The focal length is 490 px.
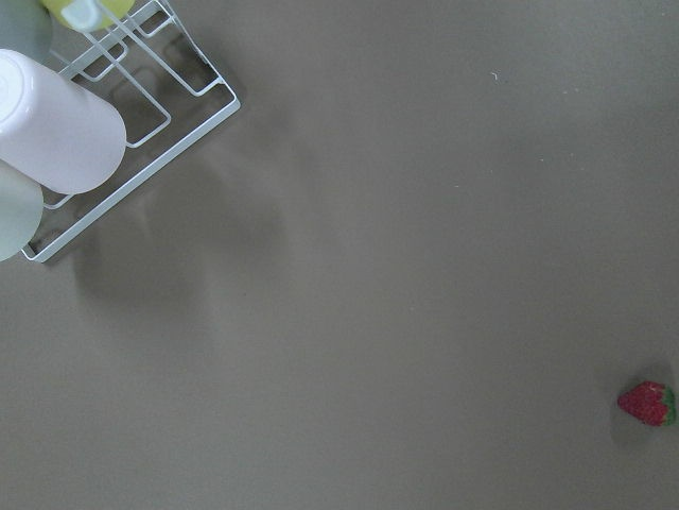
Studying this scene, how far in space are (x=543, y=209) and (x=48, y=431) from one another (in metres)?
0.447

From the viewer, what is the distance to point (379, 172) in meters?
0.420

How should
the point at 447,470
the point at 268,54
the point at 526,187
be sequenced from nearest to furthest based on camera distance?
the point at 447,470 → the point at 526,187 → the point at 268,54

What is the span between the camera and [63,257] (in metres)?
0.429

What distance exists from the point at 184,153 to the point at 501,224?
0.917 feet

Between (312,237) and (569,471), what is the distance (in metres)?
0.269

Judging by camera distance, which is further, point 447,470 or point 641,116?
point 641,116

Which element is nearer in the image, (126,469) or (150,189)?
(126,469)

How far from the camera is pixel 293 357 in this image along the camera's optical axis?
1.314 feet

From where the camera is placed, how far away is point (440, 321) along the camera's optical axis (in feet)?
1.300

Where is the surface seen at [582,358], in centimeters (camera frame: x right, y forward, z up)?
(18.9, 38.4, -7.8)

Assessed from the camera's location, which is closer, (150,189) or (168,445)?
(168,445)

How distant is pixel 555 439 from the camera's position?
0.376 metres

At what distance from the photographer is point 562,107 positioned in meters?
0.417

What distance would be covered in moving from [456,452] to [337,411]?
9.6 cm

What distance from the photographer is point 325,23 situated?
17.56 inches

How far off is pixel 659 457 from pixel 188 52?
1.684 ft

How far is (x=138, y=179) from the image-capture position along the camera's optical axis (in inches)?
16.81

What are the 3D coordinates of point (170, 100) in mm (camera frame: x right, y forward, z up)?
(-153, 444, 141)

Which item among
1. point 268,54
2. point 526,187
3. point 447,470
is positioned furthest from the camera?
point 268,54

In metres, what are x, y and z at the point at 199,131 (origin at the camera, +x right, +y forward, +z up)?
(-0.122, 0.430, 0.110)

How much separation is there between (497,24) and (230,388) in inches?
15.19

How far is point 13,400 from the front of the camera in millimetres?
412
